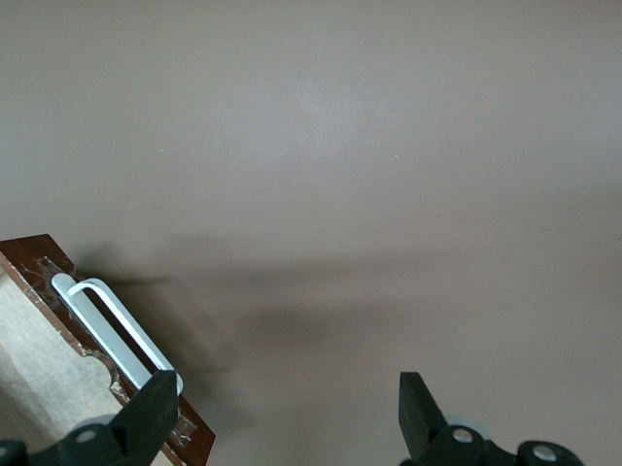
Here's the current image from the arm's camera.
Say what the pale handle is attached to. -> A wooden panel's edge
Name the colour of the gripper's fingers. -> Black
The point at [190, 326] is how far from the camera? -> 22.9 inches
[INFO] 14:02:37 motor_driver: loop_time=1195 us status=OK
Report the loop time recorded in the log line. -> The loop time recorded is 1195 us.
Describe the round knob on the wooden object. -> It's a long bar handle, not a round knob.
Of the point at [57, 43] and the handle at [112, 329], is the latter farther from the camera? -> no
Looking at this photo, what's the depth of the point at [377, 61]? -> 20.0 inches
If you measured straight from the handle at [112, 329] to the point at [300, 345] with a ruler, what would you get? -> 10.8 inches
